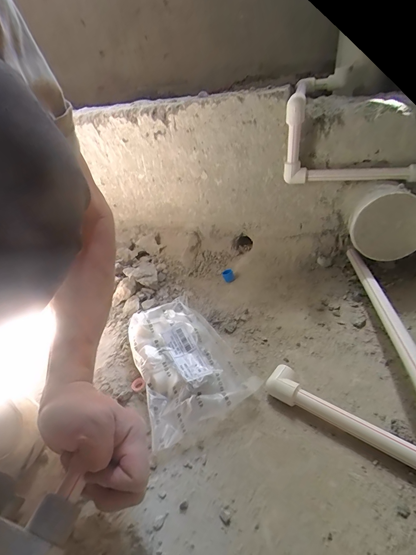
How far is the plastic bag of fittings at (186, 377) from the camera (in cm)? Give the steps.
Opposite edges: (134, 313), (224, 419)
True size ≈ 20.7 cm
Apparent size = √((224 − 134)² + (419 − 313)²) = 139 px
Focal length ≈ 300 px
Distance = focal length × true size ÷ apparent size = 300 × 20.7 ÷ 139 = 44.7 cm
